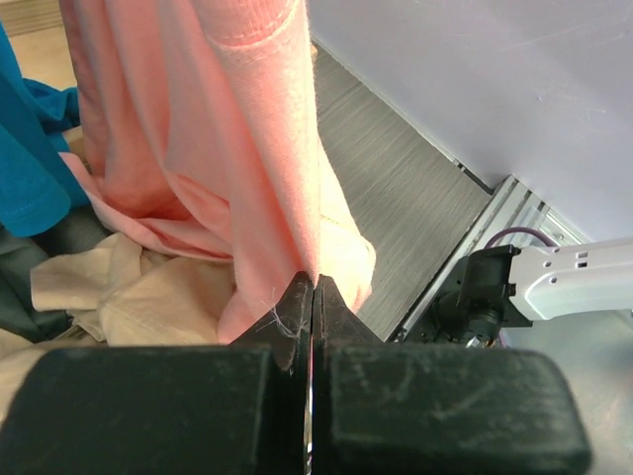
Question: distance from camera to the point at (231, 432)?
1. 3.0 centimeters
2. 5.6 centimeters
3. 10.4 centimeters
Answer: 1

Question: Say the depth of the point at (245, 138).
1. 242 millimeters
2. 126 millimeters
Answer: 2

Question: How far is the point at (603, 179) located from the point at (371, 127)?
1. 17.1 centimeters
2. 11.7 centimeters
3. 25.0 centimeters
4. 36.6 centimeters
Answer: 4

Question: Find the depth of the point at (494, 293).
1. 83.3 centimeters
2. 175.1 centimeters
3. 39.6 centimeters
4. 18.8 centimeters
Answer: 3

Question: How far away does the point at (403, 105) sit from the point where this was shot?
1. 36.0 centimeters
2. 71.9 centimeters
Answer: 2

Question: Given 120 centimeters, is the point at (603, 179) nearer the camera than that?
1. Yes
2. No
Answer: 1

